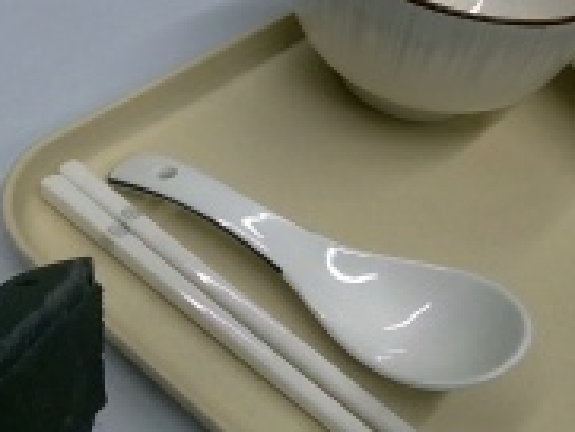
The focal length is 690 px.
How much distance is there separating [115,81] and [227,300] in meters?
0.11

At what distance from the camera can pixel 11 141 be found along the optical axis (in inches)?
9.36

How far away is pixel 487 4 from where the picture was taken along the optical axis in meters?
0.28

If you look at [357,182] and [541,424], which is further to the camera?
[357,182]

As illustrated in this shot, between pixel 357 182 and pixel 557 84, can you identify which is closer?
pixel 357 182

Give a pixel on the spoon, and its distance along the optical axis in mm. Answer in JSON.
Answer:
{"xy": [382, 303], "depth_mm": 197}

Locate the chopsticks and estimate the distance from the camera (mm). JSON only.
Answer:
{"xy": [319, 398], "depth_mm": 181}

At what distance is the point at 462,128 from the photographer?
0.27 meters

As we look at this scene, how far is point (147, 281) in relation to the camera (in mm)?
202

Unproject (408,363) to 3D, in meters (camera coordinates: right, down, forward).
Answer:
(0.033, 0.040, 0.183)

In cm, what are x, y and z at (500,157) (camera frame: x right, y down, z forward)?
(8.2, -2.2, 26.3)

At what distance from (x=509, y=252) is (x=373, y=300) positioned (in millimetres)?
61

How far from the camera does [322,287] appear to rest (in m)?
0.20

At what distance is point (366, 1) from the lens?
0.22 m

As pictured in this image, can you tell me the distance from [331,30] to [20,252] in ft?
0.41

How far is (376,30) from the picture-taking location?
224 millimetres

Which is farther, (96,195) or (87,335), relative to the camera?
(96,195)

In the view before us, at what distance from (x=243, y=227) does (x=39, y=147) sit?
70 millimetres

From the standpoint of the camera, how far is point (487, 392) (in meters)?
0.19
